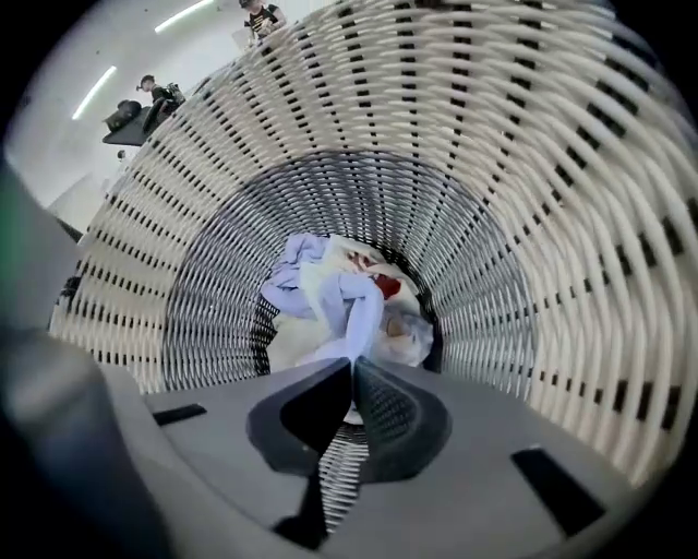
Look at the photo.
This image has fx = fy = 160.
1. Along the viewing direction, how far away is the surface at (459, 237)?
5.3 inches.
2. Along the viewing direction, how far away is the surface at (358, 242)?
10.6 inches.
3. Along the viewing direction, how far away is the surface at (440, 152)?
4.0 inches.
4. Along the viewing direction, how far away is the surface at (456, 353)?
6.3 inches.
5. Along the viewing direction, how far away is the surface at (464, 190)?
4.1 inches.
